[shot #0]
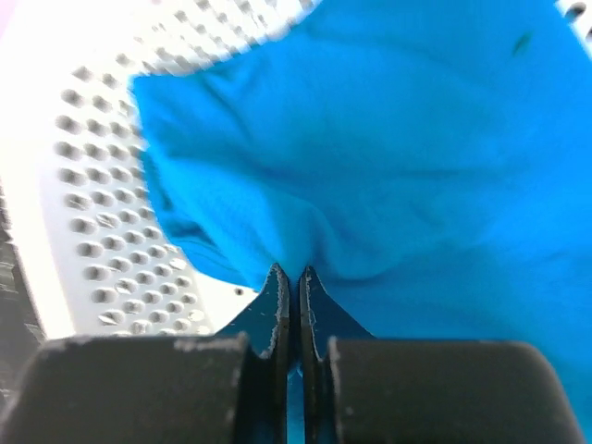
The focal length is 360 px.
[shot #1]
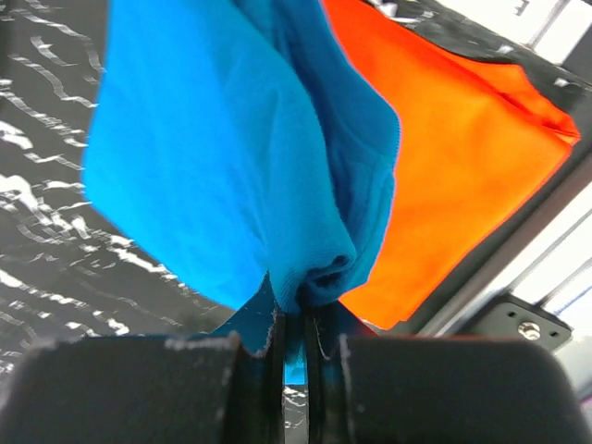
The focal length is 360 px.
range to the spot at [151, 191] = 275 mm
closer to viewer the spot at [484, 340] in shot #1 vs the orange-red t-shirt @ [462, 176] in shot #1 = The spot at [484, 340] in shot #1
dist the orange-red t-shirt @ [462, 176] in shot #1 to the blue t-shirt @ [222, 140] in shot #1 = 145 mm
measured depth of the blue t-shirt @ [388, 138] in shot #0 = 171 mm
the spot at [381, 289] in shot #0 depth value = 177 mm
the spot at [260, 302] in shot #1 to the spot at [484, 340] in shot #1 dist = 74 mm
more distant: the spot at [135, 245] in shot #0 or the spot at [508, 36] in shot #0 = The spot at [135, 245] in shot #0
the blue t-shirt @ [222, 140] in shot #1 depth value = 216 mm
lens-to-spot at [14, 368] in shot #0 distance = 310 mm
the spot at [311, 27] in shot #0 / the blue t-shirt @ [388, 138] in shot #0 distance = 62 mm
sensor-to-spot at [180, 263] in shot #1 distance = 299 mm
